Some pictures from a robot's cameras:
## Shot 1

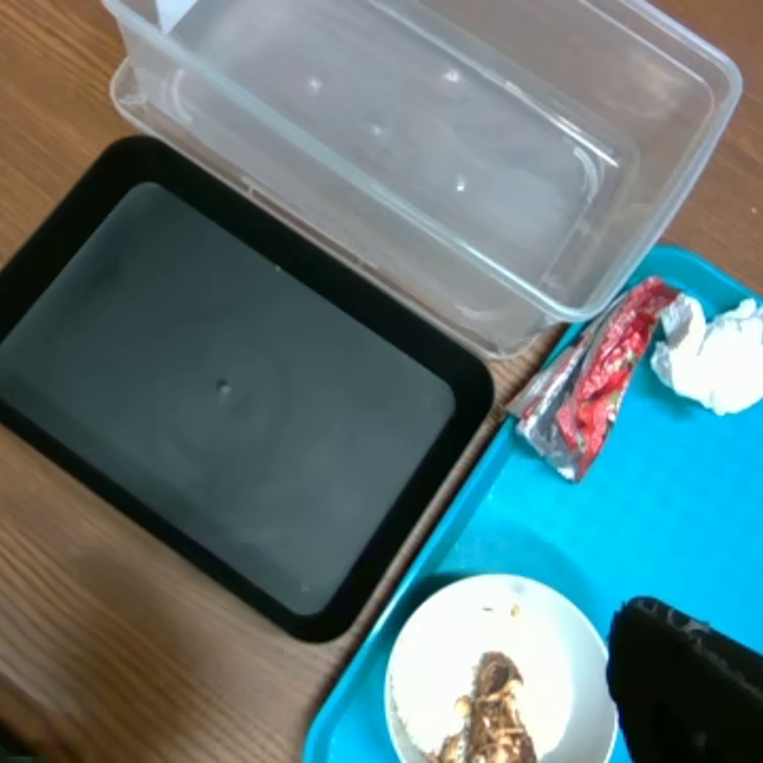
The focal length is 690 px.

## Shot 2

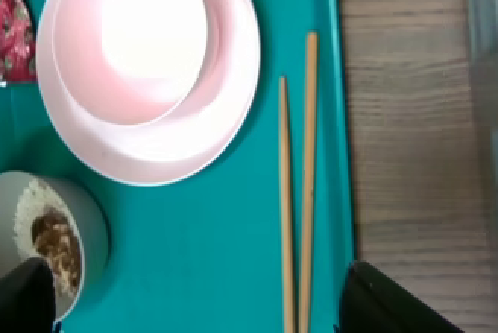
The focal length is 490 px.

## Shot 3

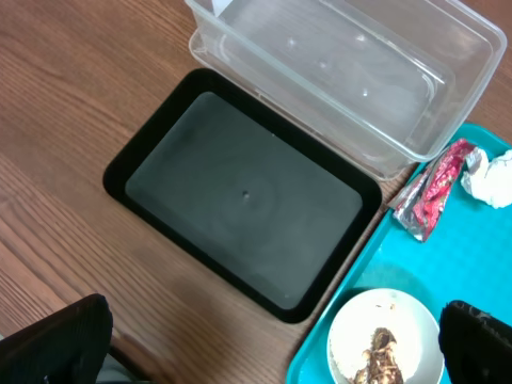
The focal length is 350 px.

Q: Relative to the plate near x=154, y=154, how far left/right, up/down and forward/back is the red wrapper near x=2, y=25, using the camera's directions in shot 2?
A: Left: 131 mm, up: 103 mm, forward: 46 mm
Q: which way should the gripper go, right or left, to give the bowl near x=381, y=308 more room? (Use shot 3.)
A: Left
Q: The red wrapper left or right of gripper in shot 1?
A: Right
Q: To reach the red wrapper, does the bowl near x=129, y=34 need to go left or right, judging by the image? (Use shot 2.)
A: Left
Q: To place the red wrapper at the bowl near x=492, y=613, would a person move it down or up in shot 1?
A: Down
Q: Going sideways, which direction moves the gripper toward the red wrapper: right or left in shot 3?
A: Right
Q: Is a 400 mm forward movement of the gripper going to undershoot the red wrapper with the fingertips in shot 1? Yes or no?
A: No
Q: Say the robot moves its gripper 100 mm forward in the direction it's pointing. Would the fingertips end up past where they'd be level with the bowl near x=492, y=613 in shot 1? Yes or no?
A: No
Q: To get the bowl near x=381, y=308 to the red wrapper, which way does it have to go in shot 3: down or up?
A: Up
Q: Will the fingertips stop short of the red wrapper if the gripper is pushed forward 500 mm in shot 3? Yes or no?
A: No
